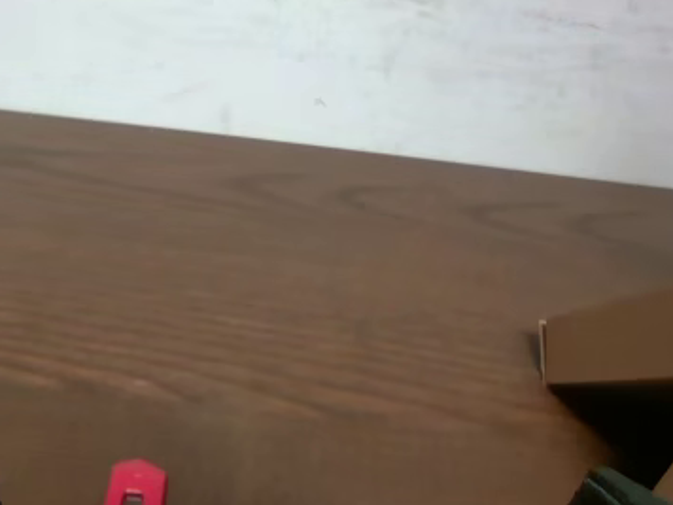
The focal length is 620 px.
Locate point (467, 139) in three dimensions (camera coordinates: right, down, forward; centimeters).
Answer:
(12.0, -10.5, 59.1)

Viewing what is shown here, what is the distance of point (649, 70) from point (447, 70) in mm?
173

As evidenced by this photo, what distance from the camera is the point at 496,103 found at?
22.57 inches

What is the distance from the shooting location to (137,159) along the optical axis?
0.523 metres

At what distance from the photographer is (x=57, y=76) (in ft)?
1.802

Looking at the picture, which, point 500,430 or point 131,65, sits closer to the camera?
point 500,430

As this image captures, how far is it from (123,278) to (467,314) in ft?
0.731

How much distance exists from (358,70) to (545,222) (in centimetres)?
20.7

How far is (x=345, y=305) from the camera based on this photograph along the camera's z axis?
1.293 feet

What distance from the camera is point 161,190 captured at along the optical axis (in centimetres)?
48.5

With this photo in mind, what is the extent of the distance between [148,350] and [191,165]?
0.237 metres

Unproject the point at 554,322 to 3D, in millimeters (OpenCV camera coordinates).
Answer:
(123, 40, 359)

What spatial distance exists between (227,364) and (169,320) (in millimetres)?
49

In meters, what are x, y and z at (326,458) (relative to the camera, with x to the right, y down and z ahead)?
(-0.006, 0.098, 0.290)

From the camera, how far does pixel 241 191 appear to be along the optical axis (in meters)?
0.501

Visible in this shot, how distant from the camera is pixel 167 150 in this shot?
1.792 feet

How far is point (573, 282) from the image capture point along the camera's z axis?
1.517ft

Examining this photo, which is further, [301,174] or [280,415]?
[301,174]

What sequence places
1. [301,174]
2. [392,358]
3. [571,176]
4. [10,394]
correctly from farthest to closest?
[571,176], [301,174], [392,358], [10,394]

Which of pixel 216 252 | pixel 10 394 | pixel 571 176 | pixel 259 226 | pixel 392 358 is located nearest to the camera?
pixel 10 394

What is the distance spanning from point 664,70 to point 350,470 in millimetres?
468

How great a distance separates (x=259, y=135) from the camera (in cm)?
58.3
